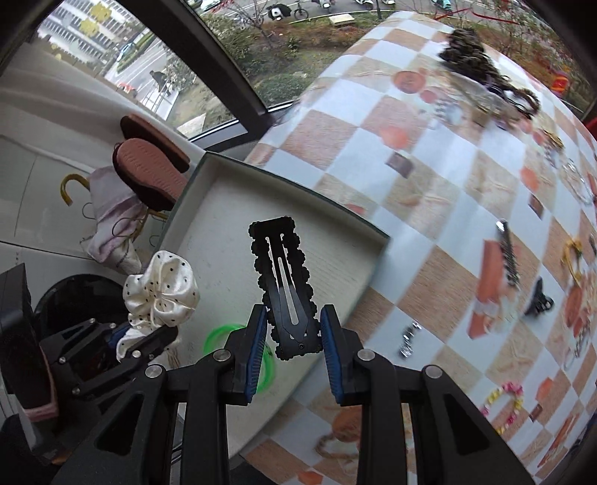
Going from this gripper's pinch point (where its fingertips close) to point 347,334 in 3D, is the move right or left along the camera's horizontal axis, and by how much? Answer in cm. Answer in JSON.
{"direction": "right", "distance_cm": 2.3}

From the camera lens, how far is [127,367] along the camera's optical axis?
4.63 inches

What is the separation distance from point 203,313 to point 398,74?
0.384m

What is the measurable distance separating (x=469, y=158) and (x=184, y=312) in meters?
0.310

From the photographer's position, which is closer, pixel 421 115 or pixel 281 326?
pixel 281 326

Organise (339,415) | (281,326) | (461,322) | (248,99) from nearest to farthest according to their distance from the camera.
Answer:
(281,326), (461,322), (339,415), (248,99)

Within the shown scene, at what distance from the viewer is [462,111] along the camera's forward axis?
6.99 inches

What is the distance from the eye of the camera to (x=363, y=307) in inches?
7.60

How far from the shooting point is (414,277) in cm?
18.2

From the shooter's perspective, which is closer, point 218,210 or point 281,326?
point 281,326

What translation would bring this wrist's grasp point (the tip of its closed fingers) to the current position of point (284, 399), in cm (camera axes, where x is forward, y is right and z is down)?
(5.2, -0.9, 9.7)

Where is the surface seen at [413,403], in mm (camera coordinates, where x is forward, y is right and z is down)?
(62, 44, 55)

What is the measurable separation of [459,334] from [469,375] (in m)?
0.046

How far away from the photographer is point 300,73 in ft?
3.831

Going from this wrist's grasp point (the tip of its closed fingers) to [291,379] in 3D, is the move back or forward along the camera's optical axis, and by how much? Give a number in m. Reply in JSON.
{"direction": "forward", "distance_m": 0.069}

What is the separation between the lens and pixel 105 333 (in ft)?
0.470

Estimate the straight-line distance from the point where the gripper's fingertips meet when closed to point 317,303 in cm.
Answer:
7.5

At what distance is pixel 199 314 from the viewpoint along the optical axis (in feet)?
0.784

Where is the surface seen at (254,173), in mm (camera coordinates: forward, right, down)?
(212, -37, -79)

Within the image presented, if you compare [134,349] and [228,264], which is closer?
[134,349]

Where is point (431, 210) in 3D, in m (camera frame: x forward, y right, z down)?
(0.184, 0.129, -0.041)

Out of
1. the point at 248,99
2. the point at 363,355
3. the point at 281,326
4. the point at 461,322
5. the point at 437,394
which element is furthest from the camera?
the point at 248,99

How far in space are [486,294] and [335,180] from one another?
18.7 cm

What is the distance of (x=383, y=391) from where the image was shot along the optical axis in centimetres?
5.8

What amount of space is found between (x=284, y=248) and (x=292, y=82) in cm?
151.0

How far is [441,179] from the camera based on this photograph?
0.182 m

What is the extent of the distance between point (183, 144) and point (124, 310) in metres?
0.570
